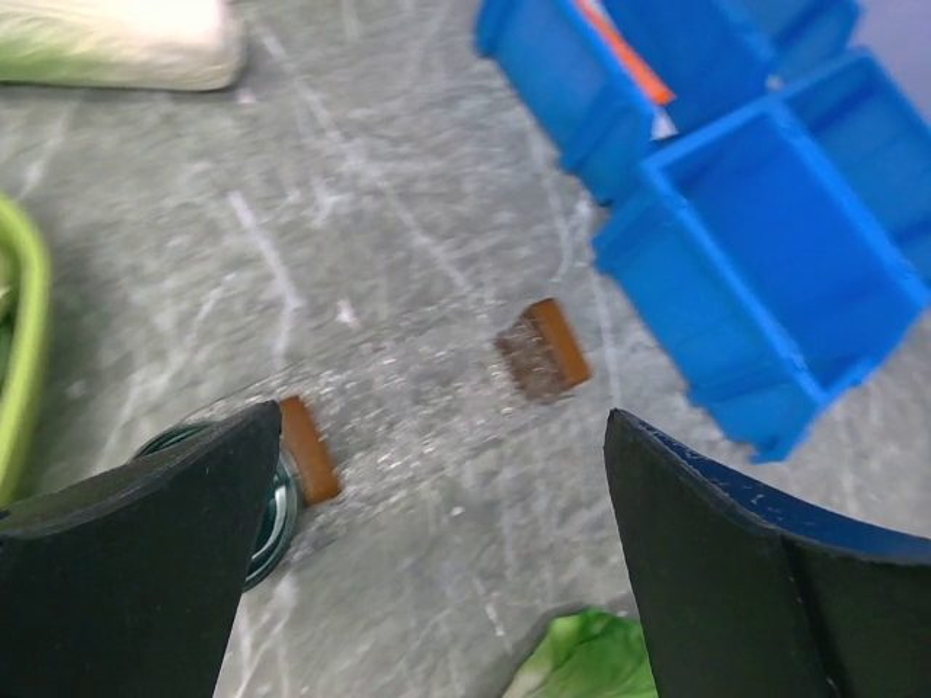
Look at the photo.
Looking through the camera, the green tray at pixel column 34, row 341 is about 29 centimetres away.
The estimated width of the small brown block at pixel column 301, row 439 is 2 centimetres.
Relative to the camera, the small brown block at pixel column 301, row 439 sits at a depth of 30 centimetres.
